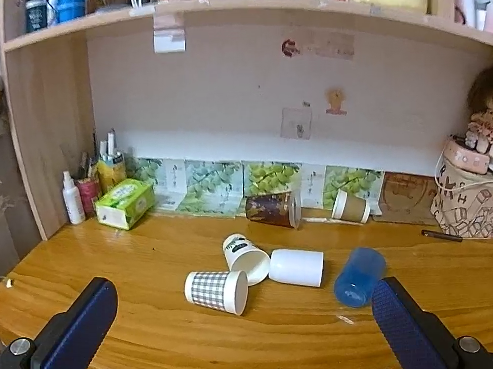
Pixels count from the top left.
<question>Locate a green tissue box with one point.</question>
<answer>(125, 203)</answer>
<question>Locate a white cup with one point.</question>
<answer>(297, 266)</answer>
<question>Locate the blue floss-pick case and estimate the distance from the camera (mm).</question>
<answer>The camera can't see the blue floss-pick case from here.</answer>
